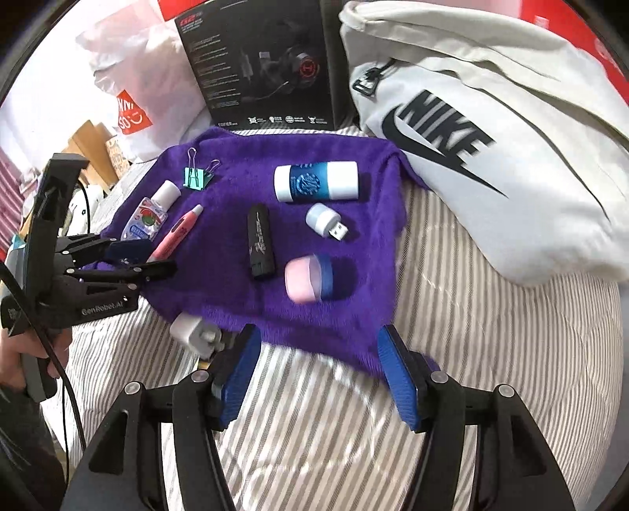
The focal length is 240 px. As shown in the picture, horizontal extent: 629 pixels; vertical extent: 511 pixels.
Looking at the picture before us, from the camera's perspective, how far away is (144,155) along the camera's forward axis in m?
0.33

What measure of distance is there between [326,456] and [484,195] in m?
0.22

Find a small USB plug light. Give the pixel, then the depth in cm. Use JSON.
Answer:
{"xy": [326, 221], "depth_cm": 19.1}

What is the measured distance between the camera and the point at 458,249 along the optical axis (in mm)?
194

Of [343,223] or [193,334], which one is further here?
[343,223]

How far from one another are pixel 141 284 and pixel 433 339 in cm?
23.3

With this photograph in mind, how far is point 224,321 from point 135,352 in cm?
13.8

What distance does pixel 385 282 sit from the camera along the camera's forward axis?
0.15m

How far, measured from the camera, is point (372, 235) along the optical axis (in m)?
0.20

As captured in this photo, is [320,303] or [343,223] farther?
[343,223]

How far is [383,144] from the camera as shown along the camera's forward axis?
213mm

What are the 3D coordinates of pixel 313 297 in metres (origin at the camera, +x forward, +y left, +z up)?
(0.170, 0.004, -0.021)

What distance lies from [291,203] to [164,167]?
0.743ft

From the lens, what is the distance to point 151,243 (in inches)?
8.60

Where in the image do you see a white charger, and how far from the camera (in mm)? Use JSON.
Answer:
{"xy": [193, 332], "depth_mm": 149}

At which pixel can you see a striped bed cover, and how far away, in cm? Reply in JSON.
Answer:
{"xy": [472, 315], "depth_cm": 16.5}

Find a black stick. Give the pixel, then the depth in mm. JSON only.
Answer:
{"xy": [260, 244], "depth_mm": 200}

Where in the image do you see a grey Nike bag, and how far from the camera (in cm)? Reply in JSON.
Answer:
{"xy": [491, 149], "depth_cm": 12.4}

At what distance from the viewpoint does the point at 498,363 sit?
142 millimetres

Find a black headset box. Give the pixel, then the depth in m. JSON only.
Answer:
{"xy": [267, 67], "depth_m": 0.226}

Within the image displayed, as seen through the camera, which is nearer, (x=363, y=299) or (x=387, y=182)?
(x=363, y=299)

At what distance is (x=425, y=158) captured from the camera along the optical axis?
0.608 feet

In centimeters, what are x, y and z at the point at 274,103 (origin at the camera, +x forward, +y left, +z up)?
(27.9, 6.3, 23.0)
